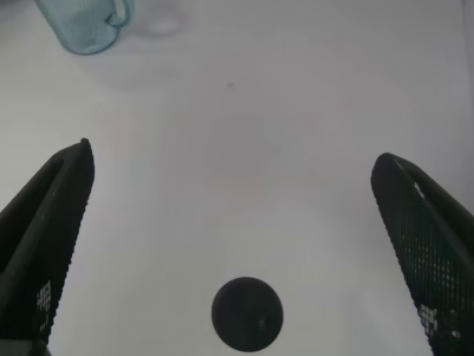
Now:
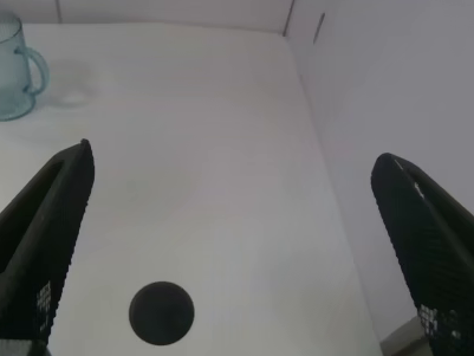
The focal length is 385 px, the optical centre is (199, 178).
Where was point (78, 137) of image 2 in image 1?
[166, 81]
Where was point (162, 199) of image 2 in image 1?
[258, 172]
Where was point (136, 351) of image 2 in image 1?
[216, 353]
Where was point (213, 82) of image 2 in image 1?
[337, 6]
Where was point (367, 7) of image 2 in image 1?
out of view
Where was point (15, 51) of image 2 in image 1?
out of view
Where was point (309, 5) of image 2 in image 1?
out of view
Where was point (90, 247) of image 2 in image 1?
[174, 225]
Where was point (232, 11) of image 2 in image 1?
out of view
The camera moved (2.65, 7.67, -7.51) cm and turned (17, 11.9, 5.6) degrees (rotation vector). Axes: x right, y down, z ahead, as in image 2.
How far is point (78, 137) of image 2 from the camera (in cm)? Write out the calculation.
In image 1: (166, 81)
Lens distortion: small
Corrected for the turn = (166, 81) rotated by (-17, -11.9, -5.6) degrees = (81, 204)
Disparity in y = 204 − 137 = 67 px
Pixels from centre = 204 − 178 = 26 px
Depth = (focal length × move down − pixels from centre × move ahead) / disparity = (385 × 7.67 − 26 × (-7.51)) / 67 = (2952.95 − (-195.26)) / 67 = 3148.21 / 67 = 47.0 cm
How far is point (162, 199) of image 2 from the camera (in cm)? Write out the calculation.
In image 1: (258, 172)
Lens distortion: small
Corrected for the turn = (258, 172) rotated by (-17, -11.9, -5.6) degrees = (183, 287)
Disparity in y = 287 − 199 = 88 px
Pixels from centre = 287 − 178 = 109 px
Depth = (focal length × move down − pixels from centre × move ahead) / disparity = (385 × 7.67 − 109 × (-7.51)) / 88 = (2952.95 − (-818.59)) / 88 = 3771.54 / 88 = 42.9 cm
